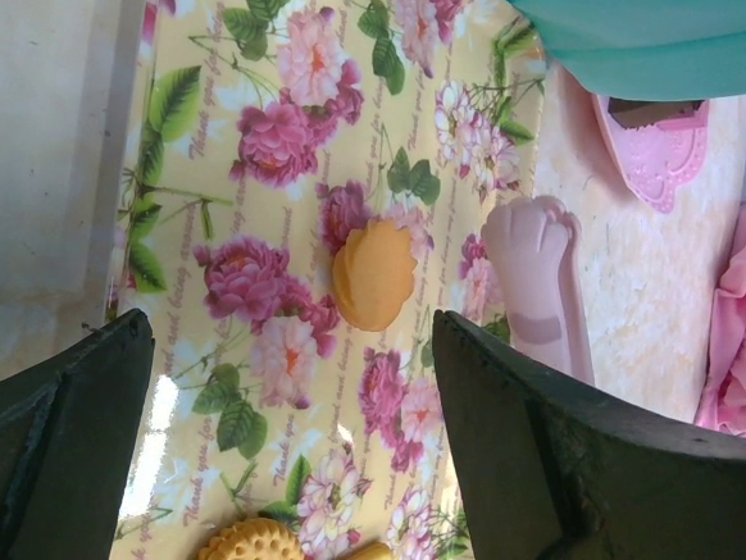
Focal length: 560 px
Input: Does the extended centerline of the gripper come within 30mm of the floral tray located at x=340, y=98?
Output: Yes
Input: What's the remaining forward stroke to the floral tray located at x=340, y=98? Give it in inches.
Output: About 3.7in
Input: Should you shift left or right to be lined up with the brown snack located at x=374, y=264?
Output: Right
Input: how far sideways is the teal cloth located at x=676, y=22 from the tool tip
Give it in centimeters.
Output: Right: 13.4cm
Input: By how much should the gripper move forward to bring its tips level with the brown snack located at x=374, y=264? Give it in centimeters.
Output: About 4.3cm
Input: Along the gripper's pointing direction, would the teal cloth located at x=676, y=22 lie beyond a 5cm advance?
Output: Yes
